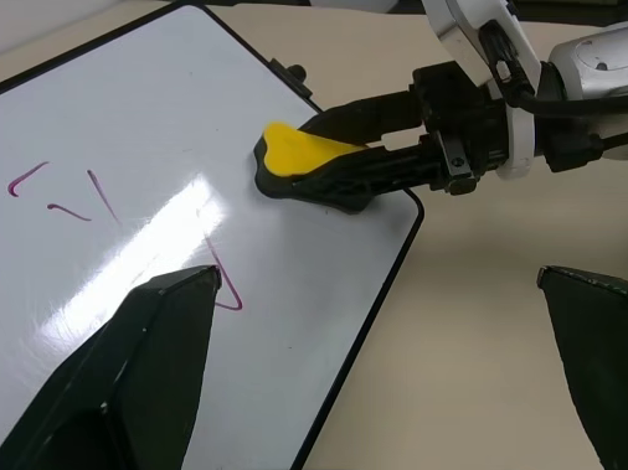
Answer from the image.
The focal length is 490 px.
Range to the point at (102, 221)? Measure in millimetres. I'd estimate 210 mm.
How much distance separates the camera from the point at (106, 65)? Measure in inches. Roughly 9.9 in from the viewpoint.
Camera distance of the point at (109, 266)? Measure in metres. Depth: 0.203 m.
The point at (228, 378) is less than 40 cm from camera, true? Yep
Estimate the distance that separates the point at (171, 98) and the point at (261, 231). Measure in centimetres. Close to 8.6 cm.
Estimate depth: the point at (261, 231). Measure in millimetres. Looks like 246 mm.
